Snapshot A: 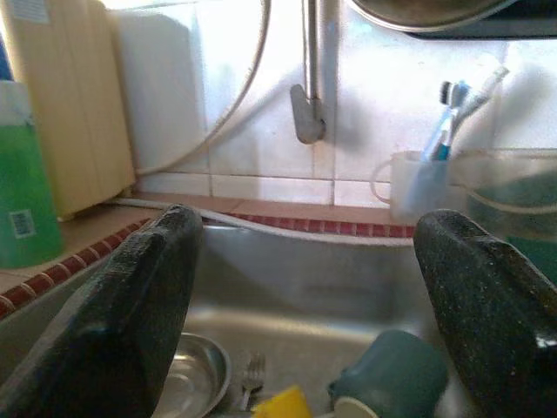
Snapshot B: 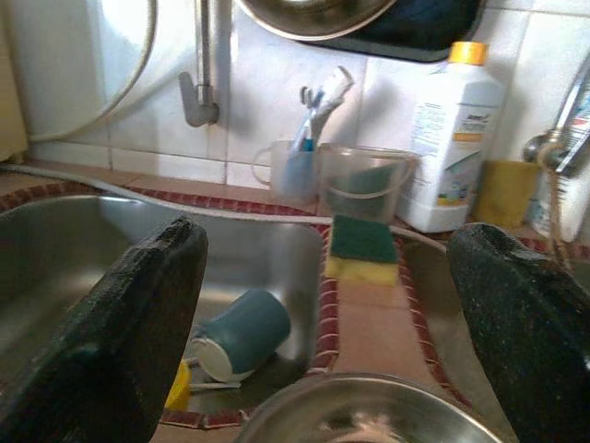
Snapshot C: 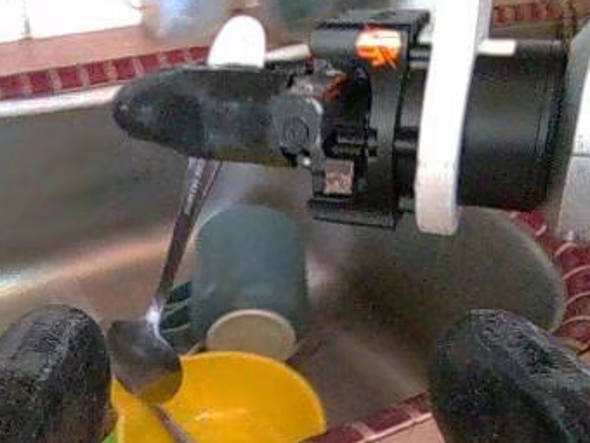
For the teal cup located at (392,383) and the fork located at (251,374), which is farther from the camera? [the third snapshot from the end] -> The fork
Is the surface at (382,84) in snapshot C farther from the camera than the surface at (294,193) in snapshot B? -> No
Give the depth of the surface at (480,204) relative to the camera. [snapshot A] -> 34.8 cm
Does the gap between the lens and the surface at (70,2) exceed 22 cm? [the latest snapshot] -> Yes
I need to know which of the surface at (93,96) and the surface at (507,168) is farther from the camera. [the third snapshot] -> The surface at (93,96)
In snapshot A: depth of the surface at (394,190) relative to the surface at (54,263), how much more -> 7.3 cm
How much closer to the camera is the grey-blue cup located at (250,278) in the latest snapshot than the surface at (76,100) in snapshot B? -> 12.0 cm
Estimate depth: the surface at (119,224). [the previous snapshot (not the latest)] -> 52.7 cm
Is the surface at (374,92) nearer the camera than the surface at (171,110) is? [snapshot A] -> Yes
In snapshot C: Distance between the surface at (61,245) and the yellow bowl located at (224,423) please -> 19.9 cm
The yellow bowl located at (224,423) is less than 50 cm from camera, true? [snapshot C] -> Yes
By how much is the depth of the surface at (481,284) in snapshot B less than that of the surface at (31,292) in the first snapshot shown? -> 22.4 cm
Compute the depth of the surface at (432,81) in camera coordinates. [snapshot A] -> 42.1 cm
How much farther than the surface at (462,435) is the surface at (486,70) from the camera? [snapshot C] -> 10.0 cm
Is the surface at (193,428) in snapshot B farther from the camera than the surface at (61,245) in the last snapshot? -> No
